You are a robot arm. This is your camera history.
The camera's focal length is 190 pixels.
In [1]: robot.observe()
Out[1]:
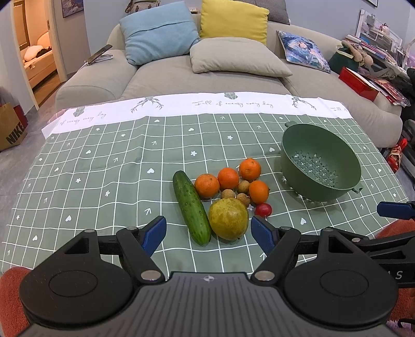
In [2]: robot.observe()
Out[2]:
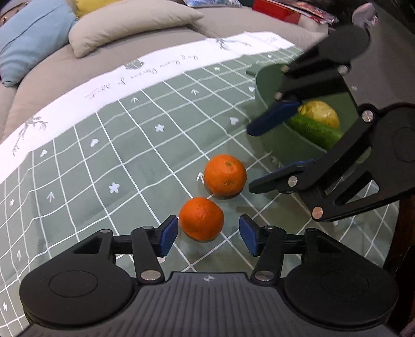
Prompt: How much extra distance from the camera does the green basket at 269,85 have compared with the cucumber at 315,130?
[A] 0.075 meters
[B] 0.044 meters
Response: A

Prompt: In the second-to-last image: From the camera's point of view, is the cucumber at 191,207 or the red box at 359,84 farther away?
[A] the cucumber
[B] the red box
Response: B

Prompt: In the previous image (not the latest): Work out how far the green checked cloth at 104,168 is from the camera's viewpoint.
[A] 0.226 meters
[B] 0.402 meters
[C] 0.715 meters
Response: B

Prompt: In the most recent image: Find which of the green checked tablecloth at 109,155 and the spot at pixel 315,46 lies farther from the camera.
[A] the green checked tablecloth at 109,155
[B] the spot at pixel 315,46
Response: A

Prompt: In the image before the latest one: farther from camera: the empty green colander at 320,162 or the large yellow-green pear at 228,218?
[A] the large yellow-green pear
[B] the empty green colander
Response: B

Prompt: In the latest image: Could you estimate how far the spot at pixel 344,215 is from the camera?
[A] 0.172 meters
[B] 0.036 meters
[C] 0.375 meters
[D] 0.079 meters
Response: D

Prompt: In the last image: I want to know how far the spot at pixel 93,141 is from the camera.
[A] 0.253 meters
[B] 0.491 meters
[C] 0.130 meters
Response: A

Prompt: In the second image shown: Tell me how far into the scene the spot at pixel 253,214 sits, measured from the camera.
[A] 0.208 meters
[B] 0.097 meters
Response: A

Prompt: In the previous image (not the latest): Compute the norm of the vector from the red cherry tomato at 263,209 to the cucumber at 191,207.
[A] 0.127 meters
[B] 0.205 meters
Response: A

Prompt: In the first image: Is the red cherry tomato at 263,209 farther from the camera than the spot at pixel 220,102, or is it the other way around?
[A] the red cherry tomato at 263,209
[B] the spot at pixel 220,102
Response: B

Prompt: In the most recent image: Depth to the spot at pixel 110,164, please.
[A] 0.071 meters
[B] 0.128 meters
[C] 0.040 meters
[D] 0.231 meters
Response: D

